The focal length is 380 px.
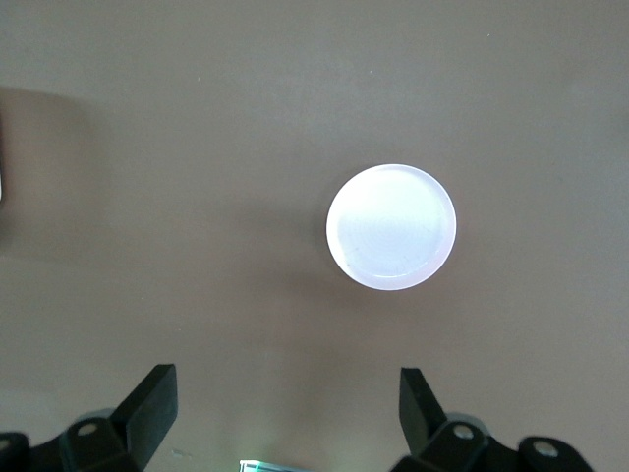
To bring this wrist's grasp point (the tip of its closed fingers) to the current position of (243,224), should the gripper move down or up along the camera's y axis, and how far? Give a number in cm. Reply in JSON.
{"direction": "up", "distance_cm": 7.9}

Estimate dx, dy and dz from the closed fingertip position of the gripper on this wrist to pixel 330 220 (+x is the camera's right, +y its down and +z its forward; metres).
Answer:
(0.031, -0.084, 0.391)

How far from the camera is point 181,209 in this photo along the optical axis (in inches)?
22.85

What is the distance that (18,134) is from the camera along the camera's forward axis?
1.869 feet

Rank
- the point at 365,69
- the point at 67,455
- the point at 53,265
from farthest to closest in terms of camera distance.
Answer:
1. the point at 53,265
2. the point at 365,69
3. the point at 67,455

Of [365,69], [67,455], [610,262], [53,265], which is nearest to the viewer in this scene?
[67,455]

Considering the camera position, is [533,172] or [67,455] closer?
[67,455]

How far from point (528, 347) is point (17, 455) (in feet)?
2.154

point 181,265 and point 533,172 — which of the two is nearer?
point 533,172

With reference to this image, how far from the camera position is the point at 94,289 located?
0.619m

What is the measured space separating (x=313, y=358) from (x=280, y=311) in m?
0.096

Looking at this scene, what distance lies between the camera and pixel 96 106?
1.816 ft

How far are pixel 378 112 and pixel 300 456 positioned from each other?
0.588m

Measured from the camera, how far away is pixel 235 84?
1.755 ft

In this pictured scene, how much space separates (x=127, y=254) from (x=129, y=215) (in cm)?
6.3

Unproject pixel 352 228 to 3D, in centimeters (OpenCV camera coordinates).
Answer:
(5.2, -1.3, 56.6)

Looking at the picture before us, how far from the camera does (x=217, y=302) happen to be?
0.610 m

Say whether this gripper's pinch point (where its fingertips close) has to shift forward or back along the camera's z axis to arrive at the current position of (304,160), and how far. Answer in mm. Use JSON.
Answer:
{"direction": "forward", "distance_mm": 389}

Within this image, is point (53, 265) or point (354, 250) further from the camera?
point (53, 265)

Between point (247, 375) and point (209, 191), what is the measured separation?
12.21 inches

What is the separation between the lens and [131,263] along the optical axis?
605mm

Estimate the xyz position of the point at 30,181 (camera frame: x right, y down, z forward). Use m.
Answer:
(-0.444, -0.087, 0.585)

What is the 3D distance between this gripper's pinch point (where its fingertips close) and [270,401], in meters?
0.533

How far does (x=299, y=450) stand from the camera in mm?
663

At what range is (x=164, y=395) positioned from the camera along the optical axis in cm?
13.9

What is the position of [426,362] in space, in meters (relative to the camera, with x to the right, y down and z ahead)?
(0.176, 0.201, 0.611)

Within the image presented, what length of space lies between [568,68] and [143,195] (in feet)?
2.059
